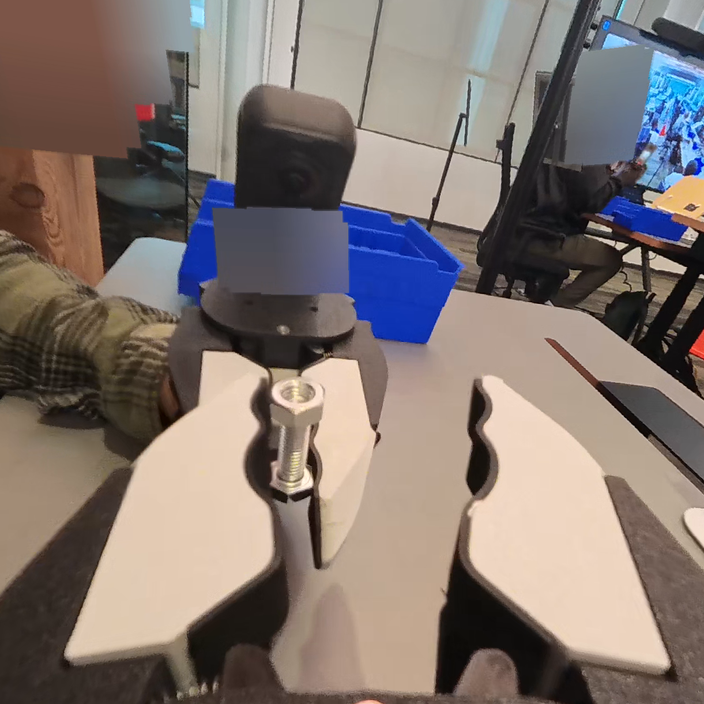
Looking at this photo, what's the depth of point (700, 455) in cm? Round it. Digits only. 46
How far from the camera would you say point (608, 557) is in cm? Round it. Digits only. 7
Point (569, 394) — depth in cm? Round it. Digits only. 54
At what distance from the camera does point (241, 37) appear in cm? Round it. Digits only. 423
